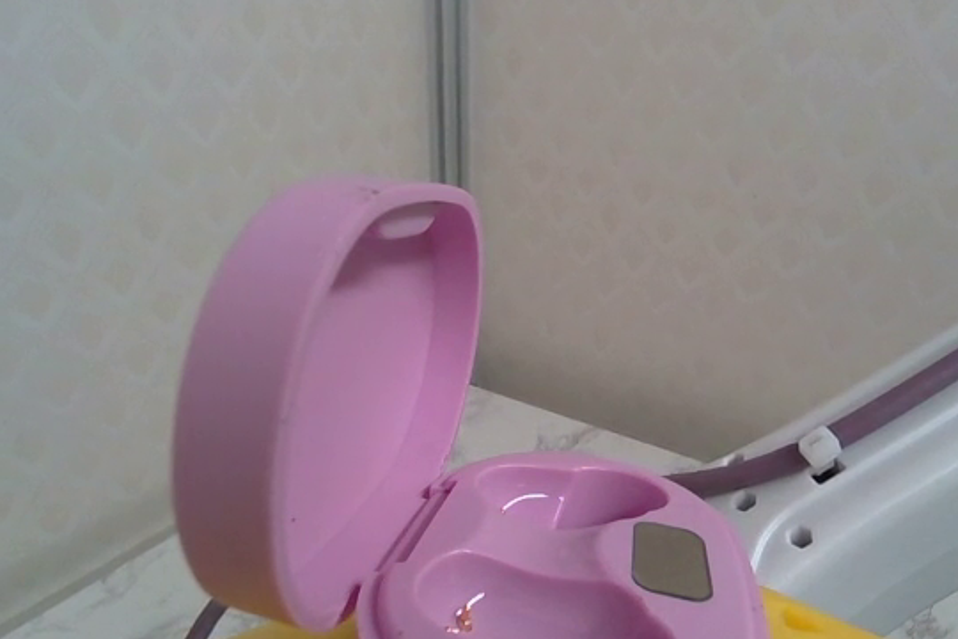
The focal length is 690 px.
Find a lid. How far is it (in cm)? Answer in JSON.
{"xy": [325, 375], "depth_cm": 7.2}
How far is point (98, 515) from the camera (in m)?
0.582
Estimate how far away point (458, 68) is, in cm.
77.5
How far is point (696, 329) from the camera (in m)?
0.787
